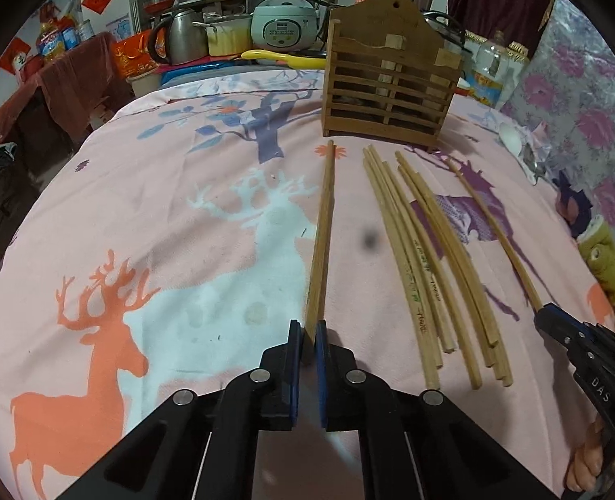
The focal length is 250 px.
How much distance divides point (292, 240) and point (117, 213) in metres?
0.155

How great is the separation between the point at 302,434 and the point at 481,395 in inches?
4.39

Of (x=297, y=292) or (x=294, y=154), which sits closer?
(x=297, y=292)

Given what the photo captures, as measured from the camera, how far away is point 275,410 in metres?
0.065

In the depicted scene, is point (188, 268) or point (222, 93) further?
point (222, 93)

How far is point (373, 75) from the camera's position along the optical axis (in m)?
0.206

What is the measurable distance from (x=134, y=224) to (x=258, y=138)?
15.0 cm

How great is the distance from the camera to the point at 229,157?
8.46 inches

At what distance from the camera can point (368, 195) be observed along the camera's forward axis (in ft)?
0.651

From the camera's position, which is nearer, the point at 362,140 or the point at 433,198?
the point at 433,198

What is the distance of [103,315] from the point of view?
11.5 centimetres

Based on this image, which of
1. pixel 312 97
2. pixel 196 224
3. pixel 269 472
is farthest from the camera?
pixel 312 97

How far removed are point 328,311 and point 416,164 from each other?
0.650 feet

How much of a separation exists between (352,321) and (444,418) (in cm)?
8.2

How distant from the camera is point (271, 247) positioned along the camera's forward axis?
0.158 meters

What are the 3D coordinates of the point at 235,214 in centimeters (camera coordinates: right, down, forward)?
(-5.1, -2.6, 17.2)

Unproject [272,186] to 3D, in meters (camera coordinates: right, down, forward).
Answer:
(-0.027, -0.051, 0.193)

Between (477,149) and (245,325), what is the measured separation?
39.7 cm

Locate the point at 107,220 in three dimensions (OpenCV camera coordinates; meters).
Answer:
(-0.172, -0.029, 0.162)

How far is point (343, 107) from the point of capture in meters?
0.236

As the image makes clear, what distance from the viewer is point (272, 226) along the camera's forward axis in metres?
0.168

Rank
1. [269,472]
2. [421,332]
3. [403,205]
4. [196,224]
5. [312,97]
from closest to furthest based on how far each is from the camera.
[269,472]
[421,332]
[196,224]
[403,205]
[312,97]

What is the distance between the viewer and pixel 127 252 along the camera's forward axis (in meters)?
0.145
